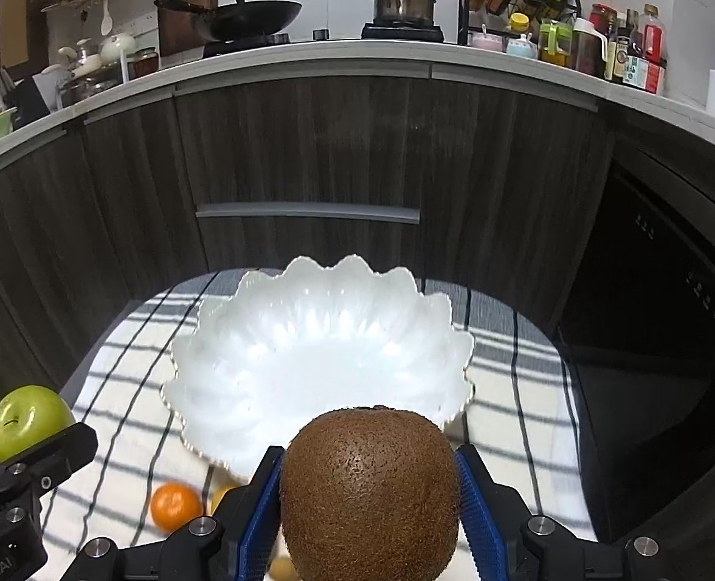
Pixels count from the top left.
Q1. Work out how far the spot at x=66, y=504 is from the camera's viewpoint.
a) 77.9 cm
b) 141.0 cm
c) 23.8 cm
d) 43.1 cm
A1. c)

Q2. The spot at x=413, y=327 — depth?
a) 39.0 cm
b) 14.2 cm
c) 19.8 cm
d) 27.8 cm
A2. a)

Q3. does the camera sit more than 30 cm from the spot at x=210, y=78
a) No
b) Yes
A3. b)

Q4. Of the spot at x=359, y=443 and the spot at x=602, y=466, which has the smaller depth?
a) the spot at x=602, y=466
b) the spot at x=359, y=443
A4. b)

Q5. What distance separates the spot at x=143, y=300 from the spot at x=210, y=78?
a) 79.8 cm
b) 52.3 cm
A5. a)

